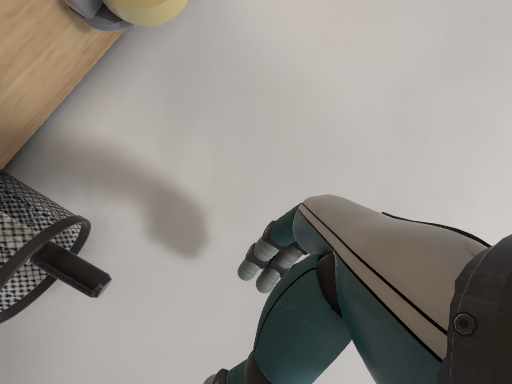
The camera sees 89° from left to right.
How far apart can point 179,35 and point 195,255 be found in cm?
22.9

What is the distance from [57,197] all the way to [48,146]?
0.158 feet

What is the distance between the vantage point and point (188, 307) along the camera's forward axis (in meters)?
0.254

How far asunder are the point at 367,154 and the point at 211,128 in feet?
0.599

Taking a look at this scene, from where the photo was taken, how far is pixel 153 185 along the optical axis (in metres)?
0.258

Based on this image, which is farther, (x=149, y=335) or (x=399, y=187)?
(x=399, y=187)

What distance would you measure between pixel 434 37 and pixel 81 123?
1.423ft

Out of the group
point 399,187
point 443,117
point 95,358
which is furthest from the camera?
point 443,117

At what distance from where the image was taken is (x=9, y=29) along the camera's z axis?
16.7 cm

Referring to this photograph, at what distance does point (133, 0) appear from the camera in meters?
0.168

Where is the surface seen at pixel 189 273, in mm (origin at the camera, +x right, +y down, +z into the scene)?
(-65, 80, 257)

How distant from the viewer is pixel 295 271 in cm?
9.1

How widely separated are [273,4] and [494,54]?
1.039 feet

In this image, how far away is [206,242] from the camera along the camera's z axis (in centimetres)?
26.3

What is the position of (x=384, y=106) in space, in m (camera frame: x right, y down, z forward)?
(0.156, -0.104, 0.319)

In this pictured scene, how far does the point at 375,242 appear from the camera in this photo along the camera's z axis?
7.2 centimetres

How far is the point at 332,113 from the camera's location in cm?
30.4

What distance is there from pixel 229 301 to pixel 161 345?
0.073 metres

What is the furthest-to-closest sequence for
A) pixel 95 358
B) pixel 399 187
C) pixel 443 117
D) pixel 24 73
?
pixel 443 117, pixel 399 187, pixel 95 358, pixel 24 73

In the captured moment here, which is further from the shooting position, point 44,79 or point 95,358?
point 95,358

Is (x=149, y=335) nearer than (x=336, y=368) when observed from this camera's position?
Yes

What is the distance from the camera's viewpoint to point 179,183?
263 mm

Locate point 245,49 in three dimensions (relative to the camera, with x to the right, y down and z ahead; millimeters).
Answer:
(-12, -157, 290)
